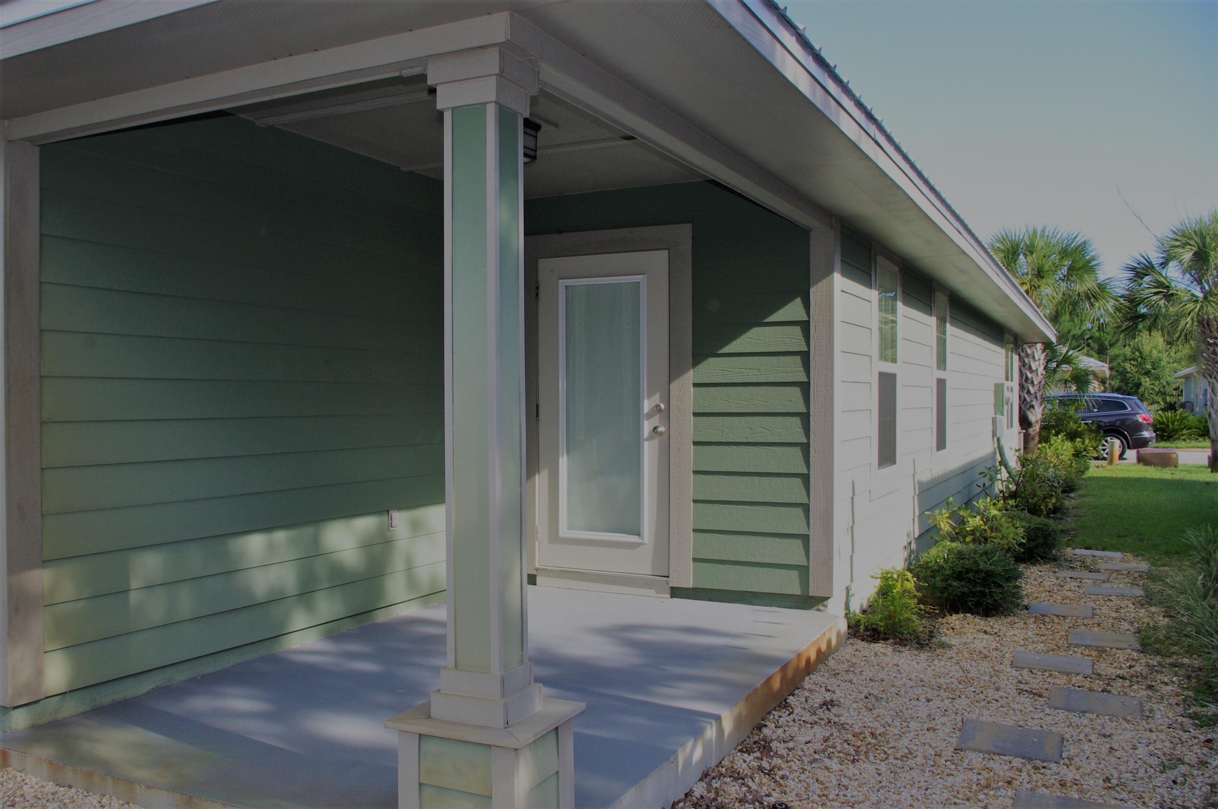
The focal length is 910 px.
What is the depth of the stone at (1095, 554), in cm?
839.0
